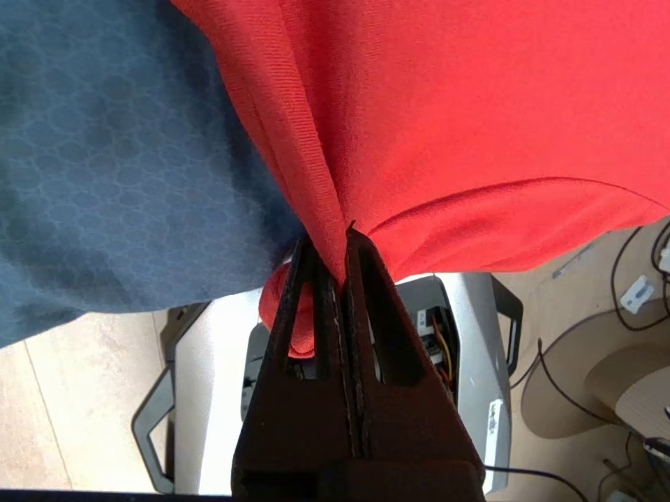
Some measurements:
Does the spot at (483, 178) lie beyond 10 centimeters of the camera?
Yep
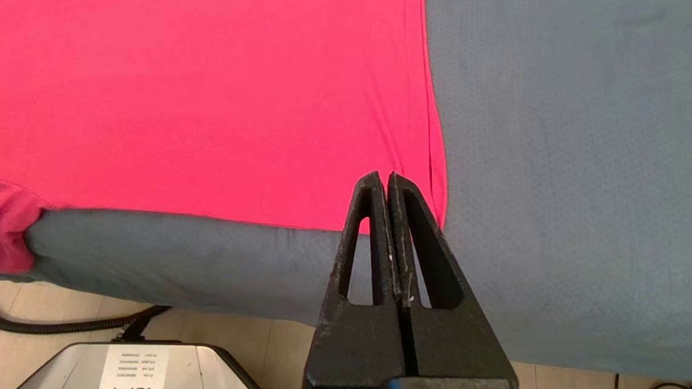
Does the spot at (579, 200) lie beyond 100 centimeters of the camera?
Nope
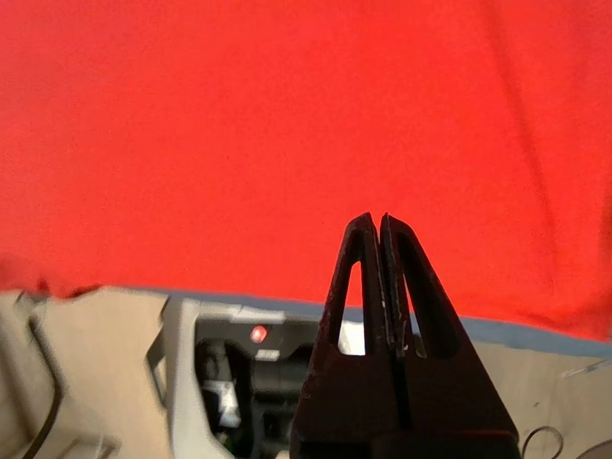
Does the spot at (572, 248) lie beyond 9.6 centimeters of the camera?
Yep
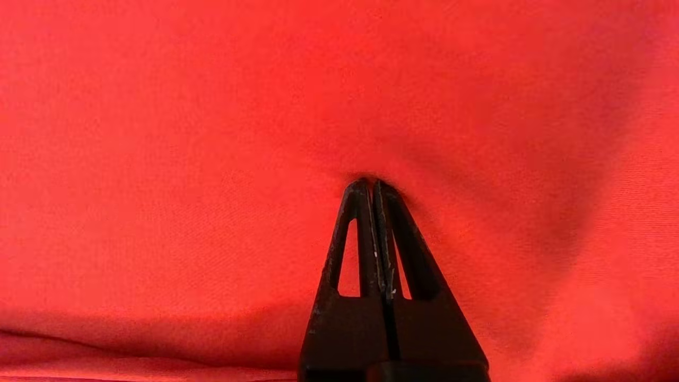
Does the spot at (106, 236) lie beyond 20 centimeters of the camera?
Nope
